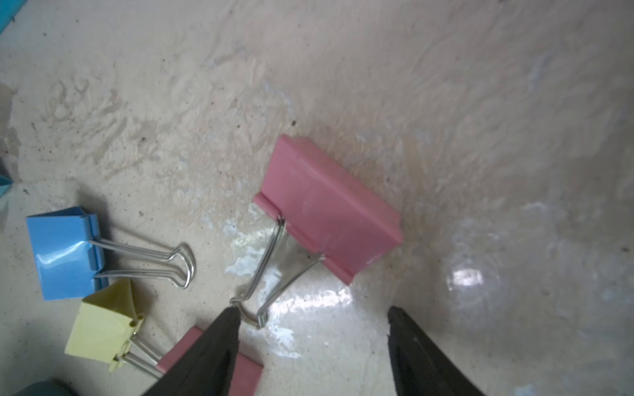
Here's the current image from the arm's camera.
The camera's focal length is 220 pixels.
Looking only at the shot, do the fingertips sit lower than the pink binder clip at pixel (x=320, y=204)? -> Yes
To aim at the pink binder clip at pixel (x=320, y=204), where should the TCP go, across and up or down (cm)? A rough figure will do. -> 0 cm to the right; 5 cm up
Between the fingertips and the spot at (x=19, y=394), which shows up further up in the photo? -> The fingertips
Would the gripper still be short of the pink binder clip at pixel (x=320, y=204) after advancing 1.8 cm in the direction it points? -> No
